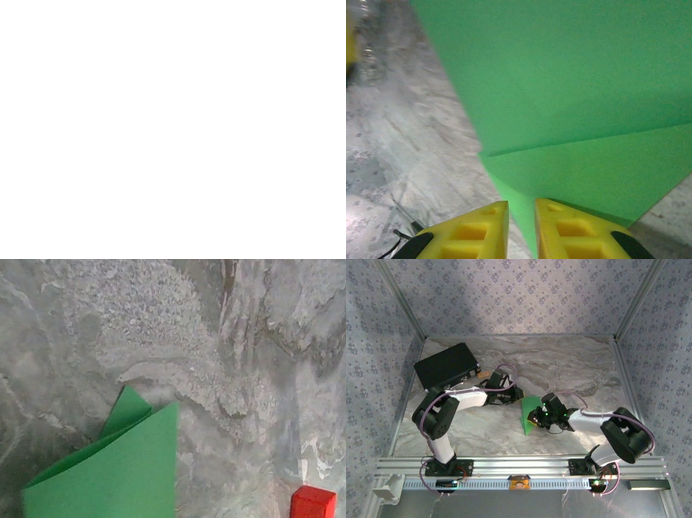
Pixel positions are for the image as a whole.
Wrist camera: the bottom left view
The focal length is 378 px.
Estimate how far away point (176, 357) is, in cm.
17.7
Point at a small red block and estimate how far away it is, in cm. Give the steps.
Location: (312, 512)
Edges: (290, 510), (335, 515)
Size in the image = sqrt((335 - 290)^2 + (515 - 510)^2) = 45 px
Physical size ≈ 3.9 cm
Depth = focal length * physical size / size in the image = 378 * 3.9 / 45 = 32.8 cm
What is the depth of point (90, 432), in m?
0.145
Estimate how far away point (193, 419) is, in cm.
19.6
